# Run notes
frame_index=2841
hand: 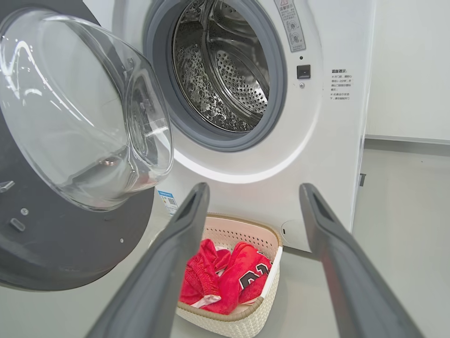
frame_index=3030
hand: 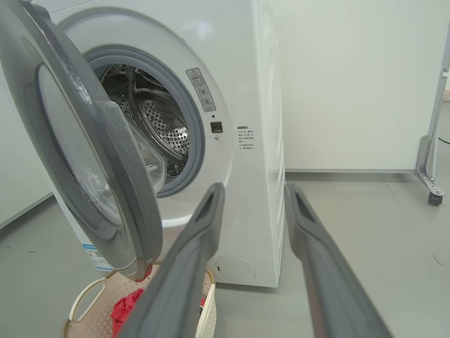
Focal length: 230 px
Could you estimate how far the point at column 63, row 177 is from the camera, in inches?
That's 21.7 in.

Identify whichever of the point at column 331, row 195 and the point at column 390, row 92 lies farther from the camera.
The farther one is the point at column 331, row 195.

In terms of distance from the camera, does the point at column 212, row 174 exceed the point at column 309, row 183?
no

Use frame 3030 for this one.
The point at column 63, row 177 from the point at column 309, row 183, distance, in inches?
The distance is about 41.6 in.

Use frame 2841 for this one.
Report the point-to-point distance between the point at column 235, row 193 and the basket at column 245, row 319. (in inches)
Just about 11.8 in.

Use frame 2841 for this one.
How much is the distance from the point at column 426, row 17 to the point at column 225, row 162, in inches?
Roughly 32.5 in in a straight line.

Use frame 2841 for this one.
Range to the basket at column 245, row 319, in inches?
Estimated at 15.9 in.

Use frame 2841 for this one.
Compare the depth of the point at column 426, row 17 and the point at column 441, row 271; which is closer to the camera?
That would be the point at column 441, row 271.

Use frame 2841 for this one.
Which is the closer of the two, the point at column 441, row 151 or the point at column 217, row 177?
The point at column 217, row 177 is closer.

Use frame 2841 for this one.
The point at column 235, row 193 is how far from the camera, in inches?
Maybe 24.3 in.

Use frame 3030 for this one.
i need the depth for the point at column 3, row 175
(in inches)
Around 39.5 in.

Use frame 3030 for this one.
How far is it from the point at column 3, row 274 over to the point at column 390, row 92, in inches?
That's roughly 69.8 in.

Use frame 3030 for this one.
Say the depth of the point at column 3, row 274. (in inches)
Around 37.6 in.

